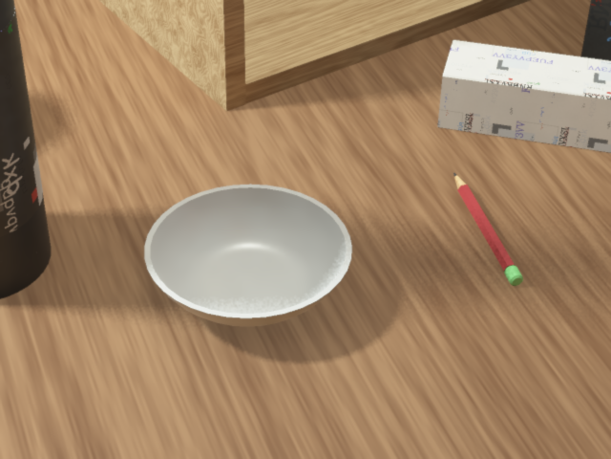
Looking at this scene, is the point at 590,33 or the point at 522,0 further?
the point at 522,0

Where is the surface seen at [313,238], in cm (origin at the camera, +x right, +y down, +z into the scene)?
(0.4, 0.5, 67.0)

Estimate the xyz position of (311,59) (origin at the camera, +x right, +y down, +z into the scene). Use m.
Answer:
(0.004, -0.112, 0.813)

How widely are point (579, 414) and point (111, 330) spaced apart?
23.8 cm

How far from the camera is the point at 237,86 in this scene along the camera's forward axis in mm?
784

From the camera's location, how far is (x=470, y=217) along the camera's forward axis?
0.709m

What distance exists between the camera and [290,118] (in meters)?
0.786

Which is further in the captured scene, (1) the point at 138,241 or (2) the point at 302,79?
(2) the point at 302,79

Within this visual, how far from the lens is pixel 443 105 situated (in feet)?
2.520

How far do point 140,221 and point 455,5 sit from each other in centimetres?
30.5

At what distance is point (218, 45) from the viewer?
2.517ft

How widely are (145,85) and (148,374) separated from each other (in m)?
0.265

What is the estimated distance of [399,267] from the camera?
674 mm

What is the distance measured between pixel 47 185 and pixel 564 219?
0.992ft

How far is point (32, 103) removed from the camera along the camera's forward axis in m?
0.794

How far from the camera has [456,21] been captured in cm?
87.5

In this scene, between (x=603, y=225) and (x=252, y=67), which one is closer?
(x=603, y=225)

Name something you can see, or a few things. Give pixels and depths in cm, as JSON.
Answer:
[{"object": "pencil", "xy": [489, 233], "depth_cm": 68.7}]
